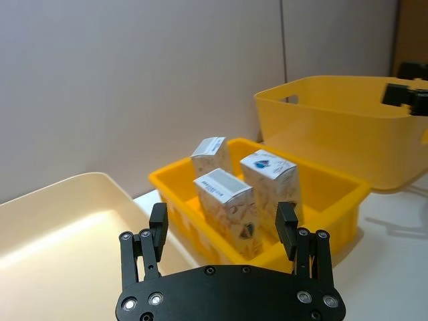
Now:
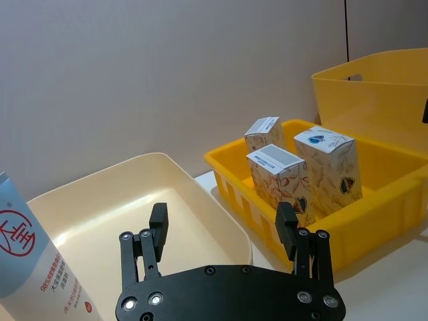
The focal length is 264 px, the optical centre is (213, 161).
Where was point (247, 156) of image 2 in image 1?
[195, 181]
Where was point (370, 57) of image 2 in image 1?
[304, 80]
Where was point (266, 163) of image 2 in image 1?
[214, 190]
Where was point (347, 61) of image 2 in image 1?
[285, 82]
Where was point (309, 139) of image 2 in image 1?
[255, 164]
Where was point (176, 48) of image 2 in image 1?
[118, 62]
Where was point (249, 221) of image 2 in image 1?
[197, 246]
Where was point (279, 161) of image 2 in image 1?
[227, 188]
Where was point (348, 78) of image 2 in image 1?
[286, 98]
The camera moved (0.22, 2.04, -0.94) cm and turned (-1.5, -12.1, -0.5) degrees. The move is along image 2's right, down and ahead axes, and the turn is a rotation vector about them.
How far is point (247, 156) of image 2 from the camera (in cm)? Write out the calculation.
In image 1: (195, 181)
Lens distortion: small
Corrected for the turn = (195, 181) rotated by (1.5, 12.1, 0.5) degrees = (251, 174)
Shift in y = 174 − 156 = 18 px
Pixels from centre = 174 − 161 = 13 px
Depth = (focal length × move down − pixels from centre × move ahead) / shift = (264 × 2.04 − 13 × (-0.94)) / 18 = (538.56 − (-12.22)) / 18 = 550.78 / 18 = 30.6 cm
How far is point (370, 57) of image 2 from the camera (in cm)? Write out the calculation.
In image 1: (304, 80)
Lens distortion: small
Corrected for the turn = (304, 80) rotated by (1.5, 12.1, 0.5) degrees = (374, 65)
Shift in y = 65 − 57 = 8 px, too small to triangulate
Estimated depth ≈ 55.0 cm
